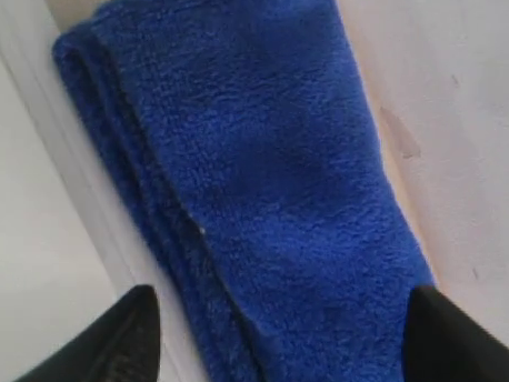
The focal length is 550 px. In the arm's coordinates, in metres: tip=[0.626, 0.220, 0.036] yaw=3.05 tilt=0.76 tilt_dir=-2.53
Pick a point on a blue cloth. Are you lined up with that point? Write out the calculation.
Blue cloth: pixel (269, 213)
Spot straight below the gripper: (245, 314)
Gap right in the image: about 0.001 m
Gap up in the image: about 0.024 m
Image right, in the arm's axes = (cos(yaw), sin(yaw)) = (cos(3.05), sin(3.05)) = (-0.996, 0.091)
Image up, in the arm's axes = (-sin(yaw), cos(yaw)) = (-0.091, -0.996)
Move = gap right * image right + gap up * image up = 0.001 * (-0.996, 0.091) + 0.024 * (-0.091, -0.996) = (-0.003, -0.024) m
New position = tip + move = (0.626, 0.220) + (-0.003, -0.024) = (0.623, 0.196) m
Length of the move = sqrt((-0.003)^2 + (-0.024)^2) = 0.024 m
Lined up (within 0.02 m)? 0.024 >= 0.02, so no
